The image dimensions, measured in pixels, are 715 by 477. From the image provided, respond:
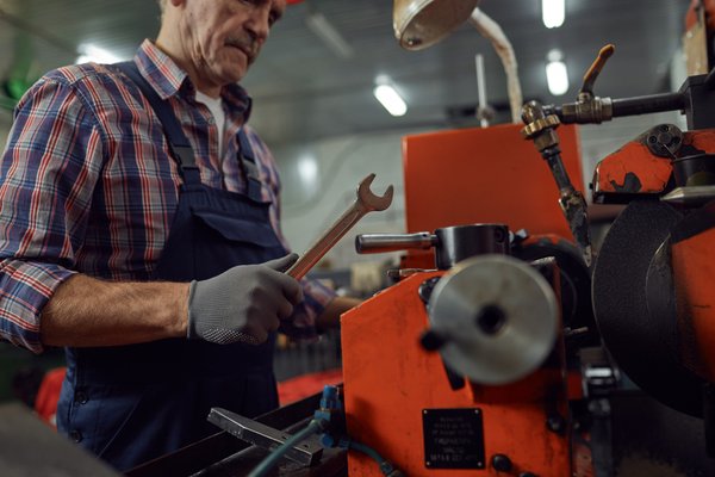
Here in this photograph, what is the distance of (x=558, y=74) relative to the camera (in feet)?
16.5

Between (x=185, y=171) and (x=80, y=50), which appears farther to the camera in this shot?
(x=80, y=50)

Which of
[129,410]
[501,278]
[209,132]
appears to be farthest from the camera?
[209,132]

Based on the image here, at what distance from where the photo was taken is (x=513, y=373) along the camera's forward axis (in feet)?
1.21

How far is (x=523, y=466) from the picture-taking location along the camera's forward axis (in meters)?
0.54

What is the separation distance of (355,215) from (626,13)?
4183 millimetres

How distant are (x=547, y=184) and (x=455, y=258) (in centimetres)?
62

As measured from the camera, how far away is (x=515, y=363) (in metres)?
0.37

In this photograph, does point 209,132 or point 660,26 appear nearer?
point 209,132

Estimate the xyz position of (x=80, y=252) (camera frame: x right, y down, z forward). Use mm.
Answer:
(-467, 23, 954)

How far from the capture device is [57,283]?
0.79 metres

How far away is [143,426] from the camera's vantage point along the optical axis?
93 cm

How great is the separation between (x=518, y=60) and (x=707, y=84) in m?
4.44

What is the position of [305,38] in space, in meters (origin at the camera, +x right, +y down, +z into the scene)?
(-0.40, -1.54, 4.37)

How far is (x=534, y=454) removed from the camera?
0.54 metres

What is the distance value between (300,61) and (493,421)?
184 inches

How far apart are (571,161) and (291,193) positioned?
20.7ft

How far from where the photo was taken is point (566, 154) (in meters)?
1.12

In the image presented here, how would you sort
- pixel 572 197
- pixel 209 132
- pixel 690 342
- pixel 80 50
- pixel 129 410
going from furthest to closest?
pixel 80 50 → pixel 209 132 → pixel 129 410 → pixel 572 197 → pixel 690 342

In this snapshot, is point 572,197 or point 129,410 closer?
point 572,197

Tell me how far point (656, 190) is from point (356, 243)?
0.35m

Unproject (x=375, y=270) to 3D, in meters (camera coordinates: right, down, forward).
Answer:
(0.13, 0.22, 3.92)

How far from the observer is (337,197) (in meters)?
7.51
